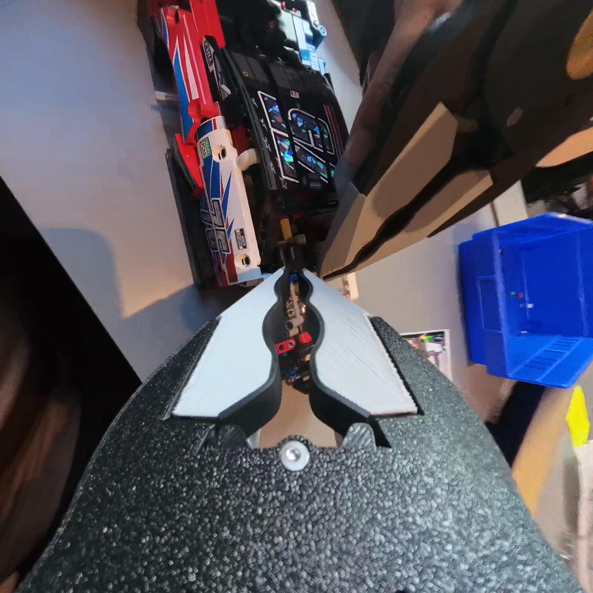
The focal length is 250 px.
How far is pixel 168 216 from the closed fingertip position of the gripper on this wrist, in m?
0.098

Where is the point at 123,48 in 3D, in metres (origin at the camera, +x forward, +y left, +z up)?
(0.160, 0.111, 0.159)

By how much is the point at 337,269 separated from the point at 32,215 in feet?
0.561

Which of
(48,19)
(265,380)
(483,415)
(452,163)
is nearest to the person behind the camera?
(265,380)

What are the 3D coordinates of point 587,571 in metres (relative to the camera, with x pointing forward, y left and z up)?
(0.319, -0.373, -0.353)

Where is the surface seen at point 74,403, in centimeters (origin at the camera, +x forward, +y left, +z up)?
(20.3, 18.1, -8.7)

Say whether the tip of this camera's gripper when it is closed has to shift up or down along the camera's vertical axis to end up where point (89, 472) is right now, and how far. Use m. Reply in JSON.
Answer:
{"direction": "down", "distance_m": 0.051}

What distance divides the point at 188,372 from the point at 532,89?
156mm

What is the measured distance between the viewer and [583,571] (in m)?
0.316

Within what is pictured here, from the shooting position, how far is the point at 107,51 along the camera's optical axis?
15.5 centimetres

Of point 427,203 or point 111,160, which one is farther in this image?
point 111,160

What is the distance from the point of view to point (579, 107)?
0.334 ft

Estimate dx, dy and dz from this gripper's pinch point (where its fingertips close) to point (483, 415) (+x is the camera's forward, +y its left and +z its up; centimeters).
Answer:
(24.5, -29.9, -20.4)

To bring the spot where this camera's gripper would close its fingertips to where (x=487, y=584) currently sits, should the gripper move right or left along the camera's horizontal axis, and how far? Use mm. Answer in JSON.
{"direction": "right", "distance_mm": 29}

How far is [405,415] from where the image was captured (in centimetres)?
6.4

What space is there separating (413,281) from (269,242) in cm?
23.4

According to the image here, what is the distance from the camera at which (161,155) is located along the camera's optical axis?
0.170m

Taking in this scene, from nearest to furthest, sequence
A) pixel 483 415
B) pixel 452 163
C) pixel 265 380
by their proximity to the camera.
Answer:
pixel 265 380
pixel 452 163
pixel 483 415

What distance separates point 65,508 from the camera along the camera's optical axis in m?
0.198

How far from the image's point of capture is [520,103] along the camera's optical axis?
0.095m

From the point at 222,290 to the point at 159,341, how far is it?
5.4 cm

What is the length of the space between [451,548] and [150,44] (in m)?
0.268

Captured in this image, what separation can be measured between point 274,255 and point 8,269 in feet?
0.574

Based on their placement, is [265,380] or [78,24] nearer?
[265,380]

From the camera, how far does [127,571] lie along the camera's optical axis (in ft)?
0.124

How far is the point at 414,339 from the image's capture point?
1.024 feet

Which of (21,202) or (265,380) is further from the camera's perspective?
(21,202)
